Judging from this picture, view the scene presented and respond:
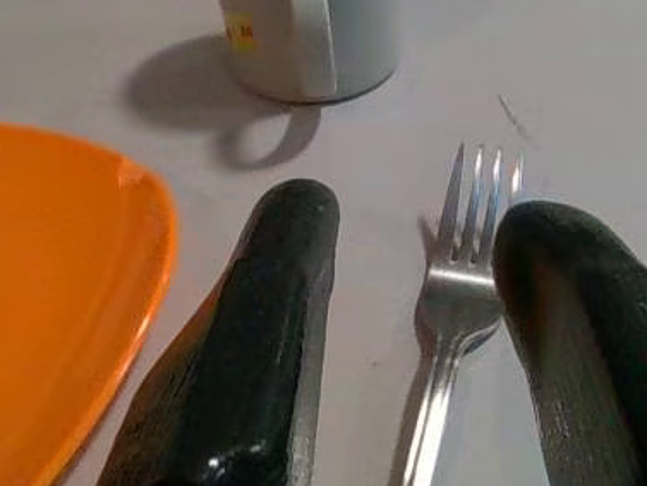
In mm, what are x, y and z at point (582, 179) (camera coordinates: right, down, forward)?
(89, -22, 234)

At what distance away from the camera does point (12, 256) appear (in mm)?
229

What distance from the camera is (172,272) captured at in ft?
0.678

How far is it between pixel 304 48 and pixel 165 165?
70mm

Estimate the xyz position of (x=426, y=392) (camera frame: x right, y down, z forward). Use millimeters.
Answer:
(26, 37, 178)

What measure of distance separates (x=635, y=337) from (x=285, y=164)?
20.0 cm

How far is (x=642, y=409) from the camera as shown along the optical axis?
61 millimetres

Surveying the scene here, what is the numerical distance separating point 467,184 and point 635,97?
0.102m

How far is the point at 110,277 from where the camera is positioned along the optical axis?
212mm

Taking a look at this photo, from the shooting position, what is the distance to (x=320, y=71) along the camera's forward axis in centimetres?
24.9

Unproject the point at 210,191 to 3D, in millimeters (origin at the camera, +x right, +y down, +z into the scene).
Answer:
(-40, -18, 251)

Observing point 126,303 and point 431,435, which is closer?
point 431,435

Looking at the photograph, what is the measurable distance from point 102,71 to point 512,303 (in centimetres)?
27.5

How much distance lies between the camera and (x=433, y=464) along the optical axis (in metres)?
0.165

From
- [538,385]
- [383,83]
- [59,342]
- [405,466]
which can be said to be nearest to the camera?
[538,385]

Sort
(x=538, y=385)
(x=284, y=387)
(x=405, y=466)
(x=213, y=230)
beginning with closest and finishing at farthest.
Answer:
(x=284, y=387), (x=538, y=385), (x=405, y=466), (x=213, y=230)

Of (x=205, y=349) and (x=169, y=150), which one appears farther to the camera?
(x=169, y=150)

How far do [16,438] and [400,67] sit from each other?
20.5 cm

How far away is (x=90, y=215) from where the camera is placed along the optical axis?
0.767 feet

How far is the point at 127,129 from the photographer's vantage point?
28.7cm

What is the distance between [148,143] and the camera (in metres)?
0.278

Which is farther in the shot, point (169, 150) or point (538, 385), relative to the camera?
point (169, 150)

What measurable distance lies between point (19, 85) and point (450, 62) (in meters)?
0.197
